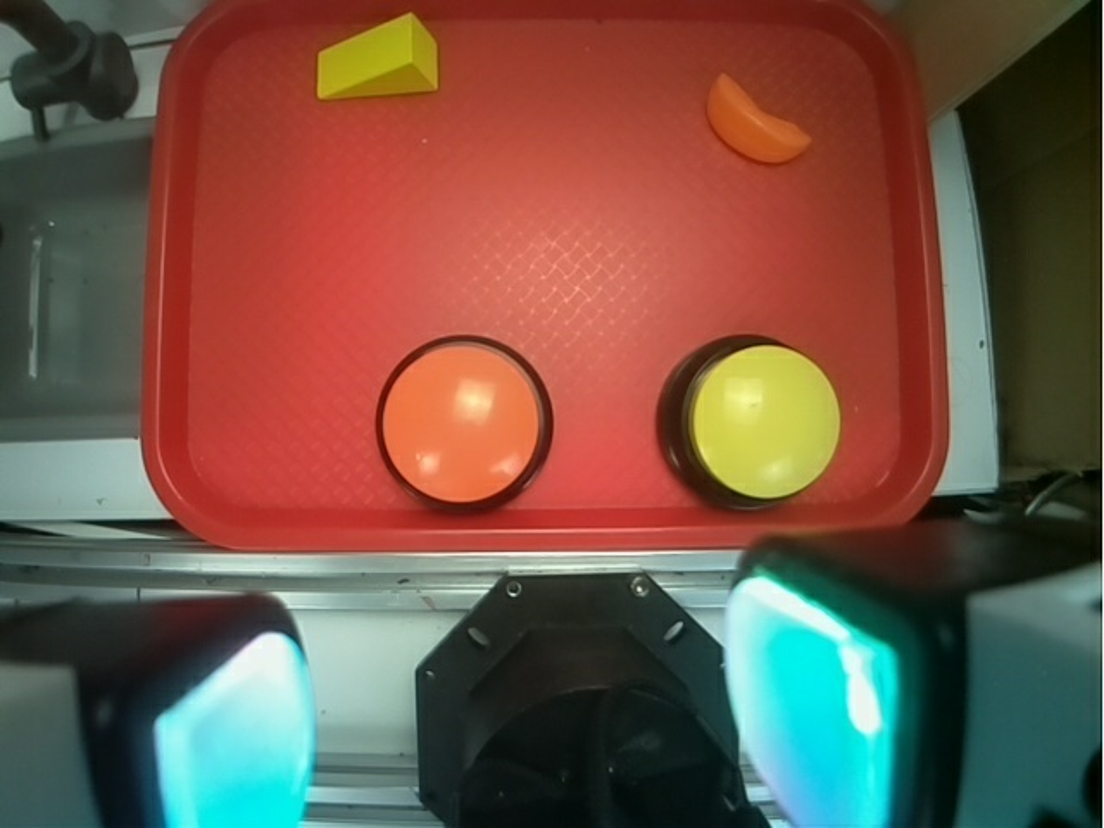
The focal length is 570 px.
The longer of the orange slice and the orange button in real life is the orange button.
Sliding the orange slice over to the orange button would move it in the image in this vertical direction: down.
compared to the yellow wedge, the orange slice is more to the right in this shot.
